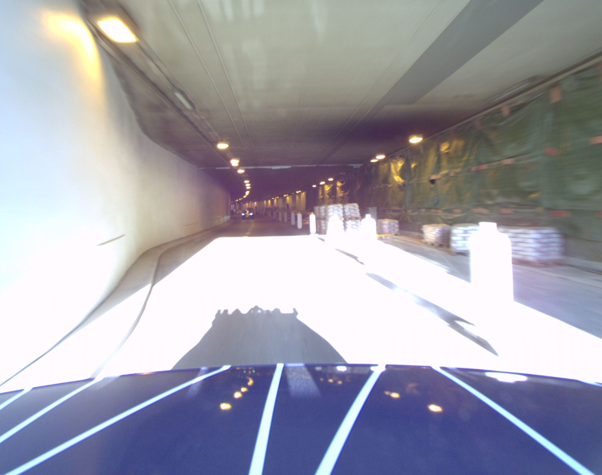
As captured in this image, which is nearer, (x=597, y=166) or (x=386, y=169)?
(x=597, y=166)

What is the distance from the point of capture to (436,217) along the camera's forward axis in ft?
41.7

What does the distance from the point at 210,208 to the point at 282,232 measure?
7.44 m

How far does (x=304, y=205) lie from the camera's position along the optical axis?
48.5 metres

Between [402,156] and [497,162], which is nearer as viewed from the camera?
[497,162]

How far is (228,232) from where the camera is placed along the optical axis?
70.2 ft

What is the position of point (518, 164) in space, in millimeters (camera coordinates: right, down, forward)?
(5858, -2009, 8468)

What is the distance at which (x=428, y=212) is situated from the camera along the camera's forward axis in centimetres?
1344

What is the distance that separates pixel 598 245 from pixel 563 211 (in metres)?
1.02

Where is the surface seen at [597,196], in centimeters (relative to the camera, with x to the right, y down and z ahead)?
(602, -88, 655)

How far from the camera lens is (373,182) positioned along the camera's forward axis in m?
20.1

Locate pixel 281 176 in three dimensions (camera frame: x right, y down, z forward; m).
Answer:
(-1.86, -5.39, 26.20)

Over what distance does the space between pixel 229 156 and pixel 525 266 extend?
12.6m

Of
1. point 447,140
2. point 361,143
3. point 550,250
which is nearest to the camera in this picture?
point 550,250

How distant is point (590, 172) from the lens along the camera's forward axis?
258 inches

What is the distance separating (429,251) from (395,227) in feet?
14.9

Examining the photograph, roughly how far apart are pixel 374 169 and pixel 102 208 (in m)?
17.5

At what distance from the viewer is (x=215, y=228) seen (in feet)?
81.0

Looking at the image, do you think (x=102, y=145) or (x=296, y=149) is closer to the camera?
(x=102, y=145)

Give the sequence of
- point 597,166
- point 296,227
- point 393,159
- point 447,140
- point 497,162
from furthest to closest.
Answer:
1. point 296,227
2. point 393,159
3. point 447,140
4. point 497,162
5. point 597,166

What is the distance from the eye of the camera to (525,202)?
840 centimetres

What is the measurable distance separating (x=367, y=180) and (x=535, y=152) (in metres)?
13.8

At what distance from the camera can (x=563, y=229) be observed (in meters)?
7.30
